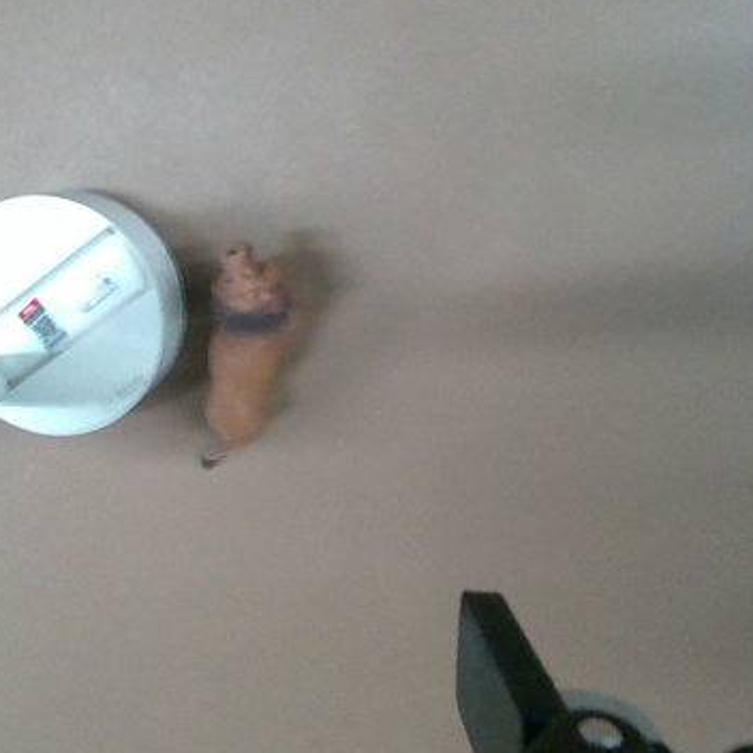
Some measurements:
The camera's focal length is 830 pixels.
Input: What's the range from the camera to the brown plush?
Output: 33.7 cm
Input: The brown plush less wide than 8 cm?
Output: yep
